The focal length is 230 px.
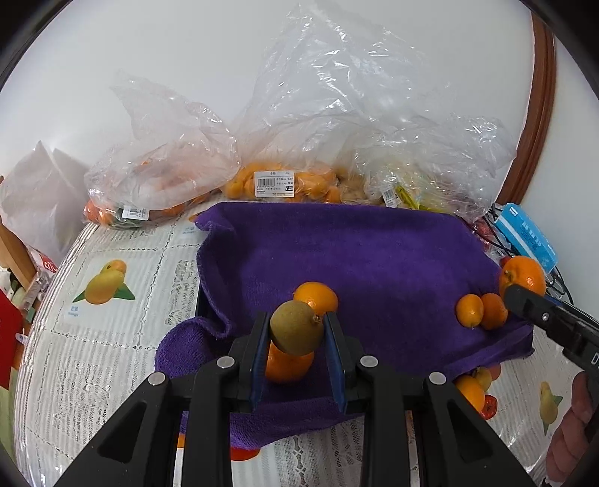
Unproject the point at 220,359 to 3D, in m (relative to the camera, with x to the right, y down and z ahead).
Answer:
(-0.028, 0.038, 0.078)

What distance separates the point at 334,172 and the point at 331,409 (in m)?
0.290

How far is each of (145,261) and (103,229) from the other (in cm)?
12.7

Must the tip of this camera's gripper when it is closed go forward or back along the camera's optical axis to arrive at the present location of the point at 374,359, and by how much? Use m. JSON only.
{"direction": "back", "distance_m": 0.052}

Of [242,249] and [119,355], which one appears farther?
[242,249]

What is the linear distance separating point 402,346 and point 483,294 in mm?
146

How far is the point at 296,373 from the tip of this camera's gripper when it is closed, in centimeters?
3.6

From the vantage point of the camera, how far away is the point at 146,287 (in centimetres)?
19.1

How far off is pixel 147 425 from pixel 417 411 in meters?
0.090

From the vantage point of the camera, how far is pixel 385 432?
0.045 meters

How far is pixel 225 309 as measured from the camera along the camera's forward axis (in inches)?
6.13

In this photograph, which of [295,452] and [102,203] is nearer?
[295,452]

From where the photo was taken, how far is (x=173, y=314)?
174mm

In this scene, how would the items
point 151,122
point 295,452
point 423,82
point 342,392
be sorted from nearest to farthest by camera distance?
point 342,392, point 295,452, point 151,122, point 423,82

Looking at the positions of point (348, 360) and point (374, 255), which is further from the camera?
point (374, 255)

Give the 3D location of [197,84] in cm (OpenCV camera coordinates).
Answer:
(-15.6, -27.8, 26.2)

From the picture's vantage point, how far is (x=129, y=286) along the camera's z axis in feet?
0.617

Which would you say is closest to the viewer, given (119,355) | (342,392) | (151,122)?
(342,392)

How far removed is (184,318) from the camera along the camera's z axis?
0.568ft

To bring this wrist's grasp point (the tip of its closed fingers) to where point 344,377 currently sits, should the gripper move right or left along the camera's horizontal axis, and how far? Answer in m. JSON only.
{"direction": "right", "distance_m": 0.017}

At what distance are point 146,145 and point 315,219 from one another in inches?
8.13

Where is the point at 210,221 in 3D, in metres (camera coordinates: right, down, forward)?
(-0.072, -0.032, 0.185)

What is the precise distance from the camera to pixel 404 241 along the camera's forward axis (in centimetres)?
27.7

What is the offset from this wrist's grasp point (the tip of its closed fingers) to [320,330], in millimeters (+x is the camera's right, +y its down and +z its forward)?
(12, 0, -23)

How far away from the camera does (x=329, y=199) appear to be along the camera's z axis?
1.009ft

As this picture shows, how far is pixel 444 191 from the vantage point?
0.267 m

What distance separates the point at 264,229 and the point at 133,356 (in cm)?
18.2
